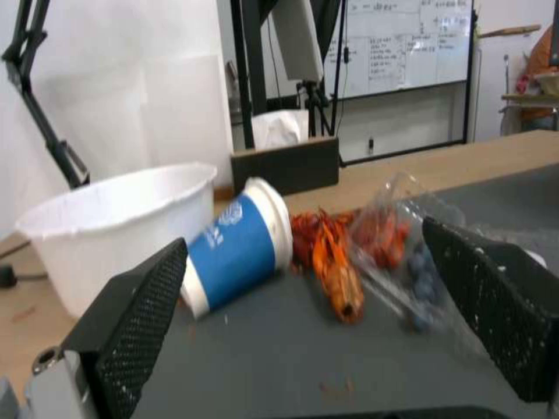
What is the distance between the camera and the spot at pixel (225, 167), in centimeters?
approximately 64.3 cm
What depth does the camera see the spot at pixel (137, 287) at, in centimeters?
approximately 8.6 cm
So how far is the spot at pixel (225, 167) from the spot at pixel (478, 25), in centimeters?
approximately 321.0 cm
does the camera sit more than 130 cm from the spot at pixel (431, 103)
yes
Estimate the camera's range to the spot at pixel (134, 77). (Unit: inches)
approximately 23.7 in
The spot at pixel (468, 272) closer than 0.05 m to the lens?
no
